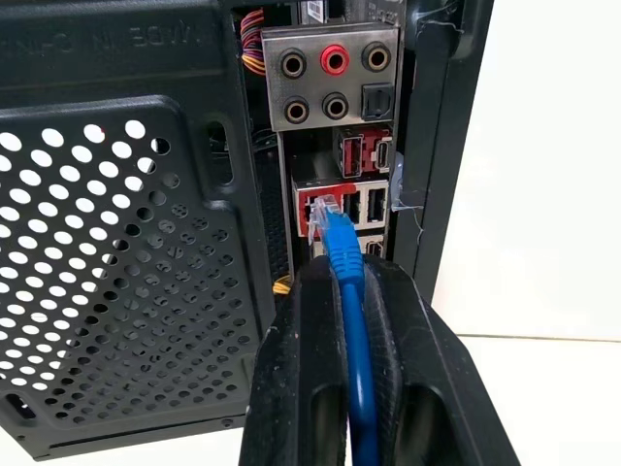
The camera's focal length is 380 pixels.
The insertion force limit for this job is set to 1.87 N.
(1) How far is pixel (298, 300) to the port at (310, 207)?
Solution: 6.3 cm.
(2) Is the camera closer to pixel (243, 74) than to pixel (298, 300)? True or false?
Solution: False.
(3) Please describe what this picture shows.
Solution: A black gripper holds a cable with a clear plastic connector in front of the ports on the back of a computer case.
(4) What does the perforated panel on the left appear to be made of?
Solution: Black-painted metal
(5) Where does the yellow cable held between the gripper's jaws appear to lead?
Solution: The held cable is blue, not yellow.
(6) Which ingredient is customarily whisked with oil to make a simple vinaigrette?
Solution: Vinegar
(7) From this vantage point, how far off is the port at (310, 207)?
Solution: 13.1 cm.
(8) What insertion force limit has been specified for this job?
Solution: The specified insertion force limit is 1.87 N.
